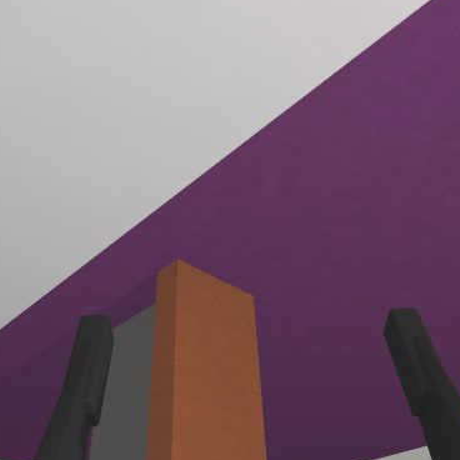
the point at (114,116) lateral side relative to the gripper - Left
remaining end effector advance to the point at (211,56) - 24.8 cm
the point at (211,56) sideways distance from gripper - 0.8 cm to the left
